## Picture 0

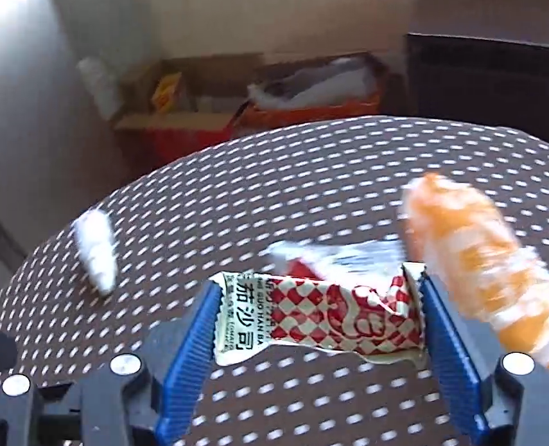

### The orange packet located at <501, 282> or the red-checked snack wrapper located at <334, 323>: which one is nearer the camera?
The red-checked snack wrapper.

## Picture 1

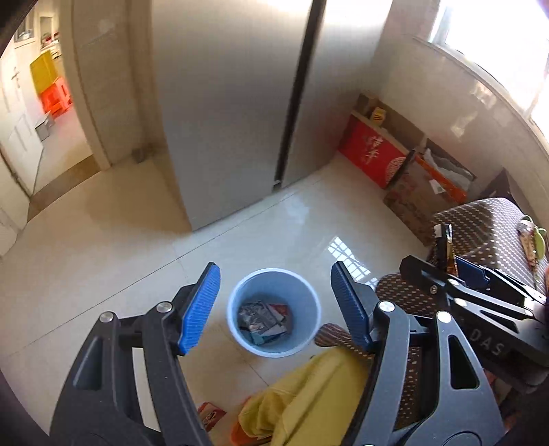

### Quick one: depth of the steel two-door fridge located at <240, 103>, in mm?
514 mm.

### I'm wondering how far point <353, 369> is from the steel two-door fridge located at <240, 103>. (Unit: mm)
643 mm.

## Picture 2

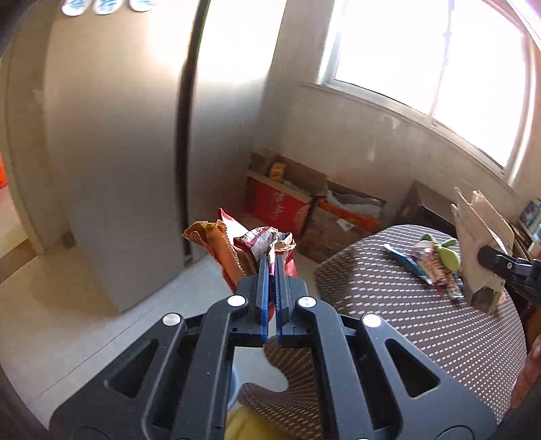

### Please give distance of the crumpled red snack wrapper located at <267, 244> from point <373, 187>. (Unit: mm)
1184 mm.

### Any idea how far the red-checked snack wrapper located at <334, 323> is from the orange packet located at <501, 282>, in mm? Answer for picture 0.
71 mm.

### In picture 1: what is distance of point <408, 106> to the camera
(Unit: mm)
962 mm.

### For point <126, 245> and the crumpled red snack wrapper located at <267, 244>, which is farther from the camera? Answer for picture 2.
Point <126, 245>.

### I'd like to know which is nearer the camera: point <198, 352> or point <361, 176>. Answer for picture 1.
Point <198, 352>.

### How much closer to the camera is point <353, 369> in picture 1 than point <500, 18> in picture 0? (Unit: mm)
240 mm.

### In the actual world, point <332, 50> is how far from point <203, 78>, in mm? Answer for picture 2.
935 mm.

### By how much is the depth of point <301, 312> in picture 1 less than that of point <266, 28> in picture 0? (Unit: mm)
438 mm.

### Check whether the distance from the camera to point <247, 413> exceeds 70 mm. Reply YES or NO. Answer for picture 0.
YES.

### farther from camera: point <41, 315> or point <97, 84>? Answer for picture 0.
Point <97, 84>.

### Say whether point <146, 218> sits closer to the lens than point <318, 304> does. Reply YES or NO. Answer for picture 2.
NO.

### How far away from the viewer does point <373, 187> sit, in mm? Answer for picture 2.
1135 mm.

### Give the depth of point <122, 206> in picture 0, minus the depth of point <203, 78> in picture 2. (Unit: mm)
-256 mm.

